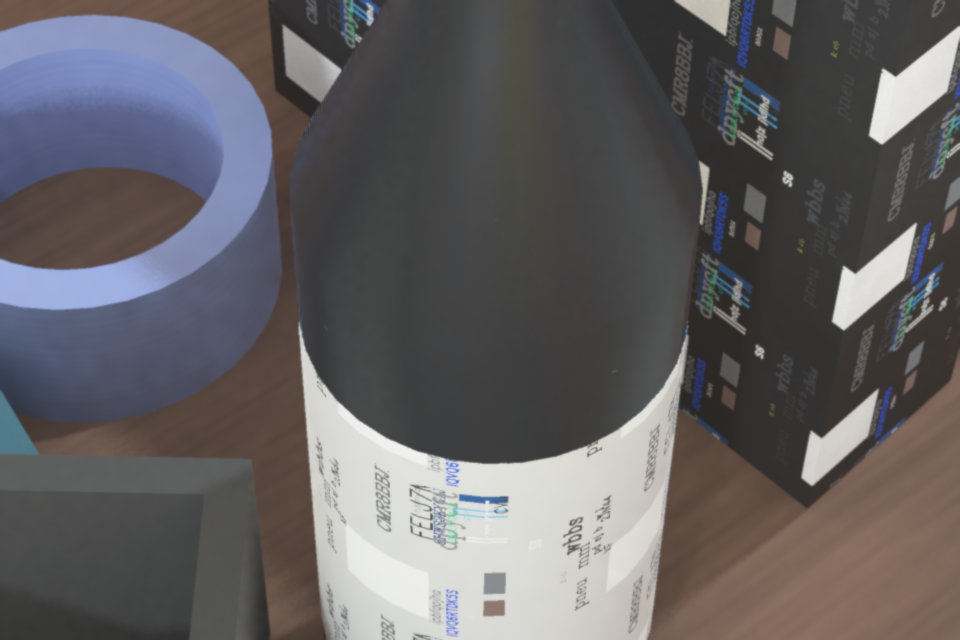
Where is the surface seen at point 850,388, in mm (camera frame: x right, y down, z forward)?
(90, 17, 608)

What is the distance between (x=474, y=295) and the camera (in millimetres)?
433

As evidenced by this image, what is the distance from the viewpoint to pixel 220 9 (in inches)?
29.42

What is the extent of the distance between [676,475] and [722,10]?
149 millimetres

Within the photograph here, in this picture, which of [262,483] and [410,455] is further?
[262,483]

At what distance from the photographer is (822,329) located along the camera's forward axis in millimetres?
587

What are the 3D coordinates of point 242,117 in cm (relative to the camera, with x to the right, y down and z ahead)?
(-6.2, -5.3, 65.6)

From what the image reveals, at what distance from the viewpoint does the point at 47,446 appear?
0.650 m

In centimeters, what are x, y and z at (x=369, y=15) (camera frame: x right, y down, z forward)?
(-2.9, -8.0, 66.0)

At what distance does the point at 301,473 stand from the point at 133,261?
70 mm

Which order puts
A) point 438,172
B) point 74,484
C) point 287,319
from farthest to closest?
1. point 287,319
2. point 74,484
3. point 438,172

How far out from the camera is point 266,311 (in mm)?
672

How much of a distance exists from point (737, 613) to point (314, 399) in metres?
0.173

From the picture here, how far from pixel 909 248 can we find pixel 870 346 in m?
0.031

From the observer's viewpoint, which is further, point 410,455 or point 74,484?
point 74,484

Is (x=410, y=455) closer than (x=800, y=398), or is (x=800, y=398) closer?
(x=410, y=455)

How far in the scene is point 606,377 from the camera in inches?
17.92

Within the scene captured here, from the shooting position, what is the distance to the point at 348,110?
437 millimetres

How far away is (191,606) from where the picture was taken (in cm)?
59.0

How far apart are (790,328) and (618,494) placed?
12.0cm

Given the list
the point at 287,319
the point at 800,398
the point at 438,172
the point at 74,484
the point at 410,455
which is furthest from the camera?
the point at 287,319

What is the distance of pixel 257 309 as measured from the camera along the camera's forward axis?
0.664 meters

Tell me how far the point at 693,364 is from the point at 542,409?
19.0cm
